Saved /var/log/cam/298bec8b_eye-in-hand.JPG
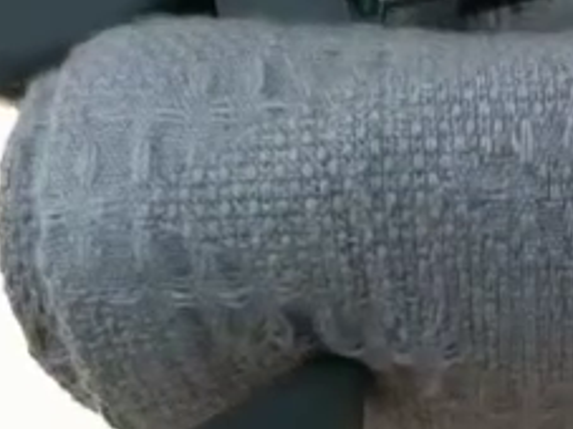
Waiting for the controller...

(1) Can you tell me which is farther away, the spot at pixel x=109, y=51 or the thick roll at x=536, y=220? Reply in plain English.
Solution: Checking the spot at pixel x=109, y=51 against the thick roll at x=536, y=220, the farther from the camera turns out to be the spot at pixel x=109, y=51.
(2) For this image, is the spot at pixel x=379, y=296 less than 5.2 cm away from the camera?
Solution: No
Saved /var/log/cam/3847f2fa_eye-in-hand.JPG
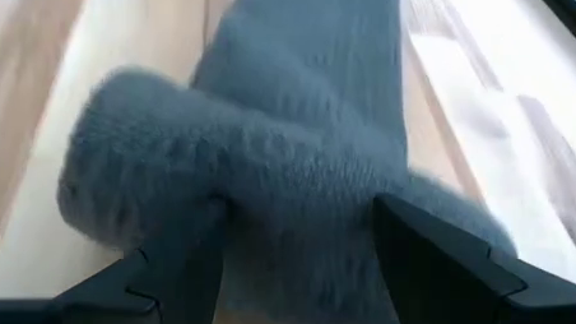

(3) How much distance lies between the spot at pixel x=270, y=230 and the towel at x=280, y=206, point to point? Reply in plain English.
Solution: Measured in 3D, the distance from the spot at pixel x=270, y=230 to the towel at x=280, y=206 is 0.7 cm.
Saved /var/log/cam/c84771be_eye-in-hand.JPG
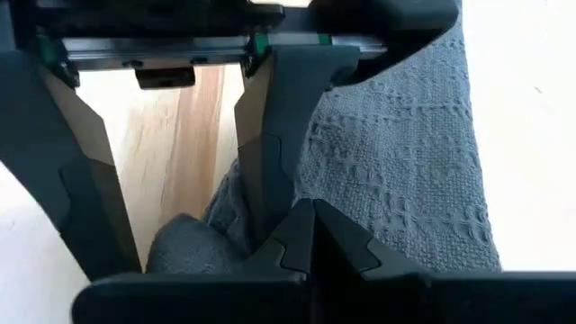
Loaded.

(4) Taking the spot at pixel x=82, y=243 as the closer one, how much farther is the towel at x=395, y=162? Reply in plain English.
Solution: The range offset of the towel at x=395, y=162 beyond the spot at pixel x=82, y=243 is 5.9 cm.
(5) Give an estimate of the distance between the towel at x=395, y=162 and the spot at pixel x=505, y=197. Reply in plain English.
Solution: The estimated distance from the spot at pixel x=505, y=197 to the towel at x=395, y=162 is 5.4 cm.
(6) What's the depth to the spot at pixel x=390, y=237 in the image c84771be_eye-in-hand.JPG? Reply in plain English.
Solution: From where the picture was taken, the spot at pixel x=390, y=237 in the image c84771be_eye-in-hand.JPG is about 11.6 cm away.
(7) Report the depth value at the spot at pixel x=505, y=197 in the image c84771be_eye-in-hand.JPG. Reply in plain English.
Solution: Looking through the camera, the spot at pixel x=505, y=197 in the image c84771be_eye-in-hand.JPG is about 13.6 cm away.
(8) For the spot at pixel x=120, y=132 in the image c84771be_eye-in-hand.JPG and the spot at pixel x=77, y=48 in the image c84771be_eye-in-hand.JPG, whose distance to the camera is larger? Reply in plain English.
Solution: Given the spot at pixel x=120, y=132 in the image c84771be_eye-in-hand.JPG and the spot at pixel x=77, y=48 in the image c84771be_eye-in-hand.JPG, the farther one from the lens is the spot at pixel x=120, y=132 in the image c84771be_eye-in-hand.JPG.
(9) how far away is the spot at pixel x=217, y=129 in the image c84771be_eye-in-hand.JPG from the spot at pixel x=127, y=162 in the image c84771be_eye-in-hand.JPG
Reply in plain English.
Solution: The real-world distance between the spot at pixel x=127, y=162 in the image c84771be_eye-in-hand.JPG and the spot at pixel x=217, y=129 in the image c84771be_eye-in-hand.JPG is approximately 4.4 cm.
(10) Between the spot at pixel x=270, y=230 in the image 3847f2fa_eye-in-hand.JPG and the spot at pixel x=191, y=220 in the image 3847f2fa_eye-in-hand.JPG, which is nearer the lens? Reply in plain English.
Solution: Of the spot at pixel x=191, y=220 in the image 3847f2fa_eye-in-hand.JPG and the spot at pixel x=270, y=230 in the image 3847f2fa_eye-in-hand.JPG, the lower depth value goes to the spot at pixel x=191, y=220 in the image 3847f2fa_eye-in-hand.JPG.
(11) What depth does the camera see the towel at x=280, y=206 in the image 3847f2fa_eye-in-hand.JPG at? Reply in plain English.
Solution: The camera is separated from the towel at x=280, y=206 in the image 3847f2fa_eye-in-hand.JPG by 10.7 cm.
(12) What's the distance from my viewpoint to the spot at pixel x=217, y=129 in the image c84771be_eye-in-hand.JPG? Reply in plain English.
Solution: The depth of the spot at pixel x=217, y=129 in the image c84771be_eye-in-hand.JPG is 15.1 cm.
